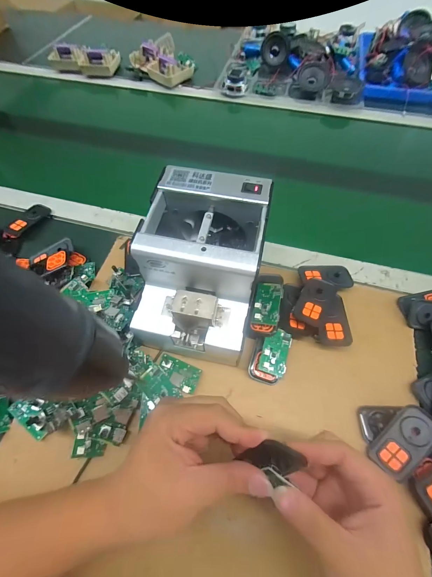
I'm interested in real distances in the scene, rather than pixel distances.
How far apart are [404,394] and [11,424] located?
1.515ft

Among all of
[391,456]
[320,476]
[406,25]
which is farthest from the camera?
[406,25]

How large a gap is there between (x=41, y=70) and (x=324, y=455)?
108.6 centimetres

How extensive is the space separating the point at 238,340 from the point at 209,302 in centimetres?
5.0

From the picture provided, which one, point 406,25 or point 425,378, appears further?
point 406,25

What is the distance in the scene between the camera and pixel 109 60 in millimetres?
687

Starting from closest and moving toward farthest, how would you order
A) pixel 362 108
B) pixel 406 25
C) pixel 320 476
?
pixel 320 476 → pixel 362 108 → pixel 406 25

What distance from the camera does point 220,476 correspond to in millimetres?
194

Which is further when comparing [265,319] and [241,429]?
[265,319]

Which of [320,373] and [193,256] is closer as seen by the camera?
[193,256]

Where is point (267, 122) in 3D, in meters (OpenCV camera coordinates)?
(0.136, -0.436, 0.695)

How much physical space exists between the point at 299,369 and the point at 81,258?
0.360m

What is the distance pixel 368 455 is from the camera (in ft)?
0.918

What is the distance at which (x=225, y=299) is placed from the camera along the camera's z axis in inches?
11.59

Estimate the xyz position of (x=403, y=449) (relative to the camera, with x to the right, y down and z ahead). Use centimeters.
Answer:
(19.5, 16.7, 27.3)

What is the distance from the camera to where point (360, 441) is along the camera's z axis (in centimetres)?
28.8

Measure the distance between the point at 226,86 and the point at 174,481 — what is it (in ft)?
2.576

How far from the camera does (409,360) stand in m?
0.331

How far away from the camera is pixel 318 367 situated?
33.7cm

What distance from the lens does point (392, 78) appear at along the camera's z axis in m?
0.638

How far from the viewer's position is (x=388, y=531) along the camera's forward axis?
175 mm

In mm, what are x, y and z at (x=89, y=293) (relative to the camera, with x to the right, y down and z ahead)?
(-158, 6, 329)

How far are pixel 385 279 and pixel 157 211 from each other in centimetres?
34.2
